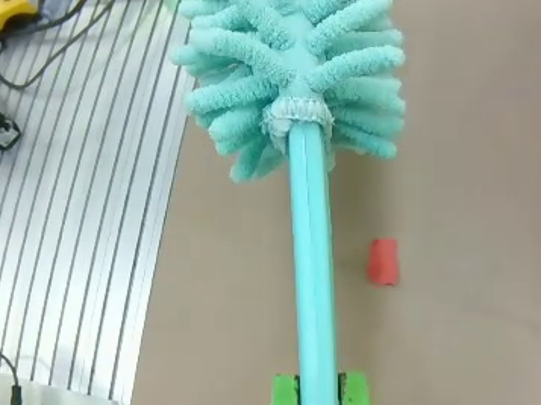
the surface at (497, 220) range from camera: 41 cm.
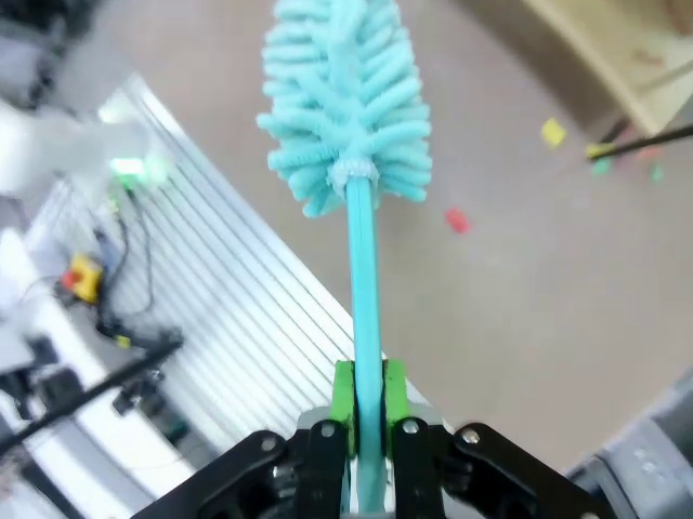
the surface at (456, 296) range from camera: 50 cm.
